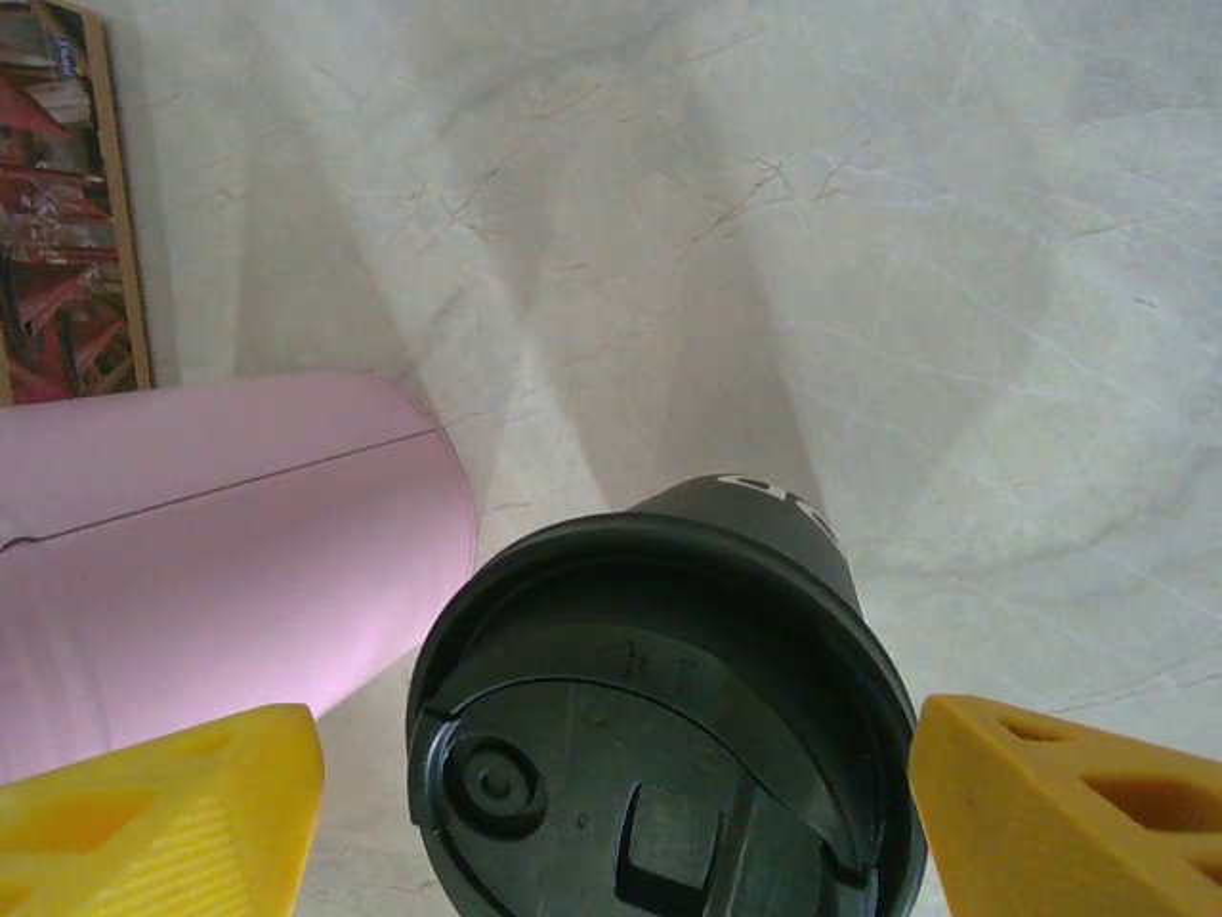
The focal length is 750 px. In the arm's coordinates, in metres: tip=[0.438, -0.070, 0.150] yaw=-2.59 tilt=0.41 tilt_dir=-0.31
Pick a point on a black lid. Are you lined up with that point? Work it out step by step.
Black lid: at (659, 736)
Spot straight below the gripper: (640, 694)
Error right in the picture ~ 0.003 m
Error up in the picture ~ -0.005 m
Picture right, in the arm's axes = (cos(yaw), sin(yaw)) = (cos(-2.59), sin(-2.59)) = (-0.852, -0.524)
Picture up, in the arm's axes = (-sin(yaw), cos(yaw)) = (0.524, -0.852)
Move = error right * picture right + error up * picture up = 0.003 * (-0.852, -0.524) + (-0.005) * (0.524, -0.852) = (-0.005, 0.003) m
New position = tip + move = (0.438, -0.070) + (-0.005, 0.003) = (0.433, -0.067) m
Length of the move = sqrt((-0.005)**2 + 0.003**2) = 0.006 m
Lined up (within 0.02 m)? 0.006 < 0.02, so yes
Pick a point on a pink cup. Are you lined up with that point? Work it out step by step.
Pink cup: at (209, 535)
Spot straight below the gripper: (640, 694)
Error right in the picture ~ -0.096 m
Error up in the picture ~ 0.012 m
Picture right, in the arm's axes = (cos(yaw), sin(yaw)) = (cos(-2.59), sin(-2.59)) = (-0.852, -0.524)
Picture up, in the arm's axes = (-sin(yaw), cos(yaw)) = (0.524, -0.852)
Move = error right * picture right + error up * picture up = -0.096 * (-0.852, -0.524) + 0.012 * (0.524, -0.852) = (0.088, 0.040) m
New position = tip + move = (0.438, -0.070) + (0.088, 0.040) = (0.526, -0.030) m
Length of the move = sqrt(0.088**2 + 0.040**2) = 0.097 m
Lined up (within 0.02 m)? 0.097 >= 0.02, so no
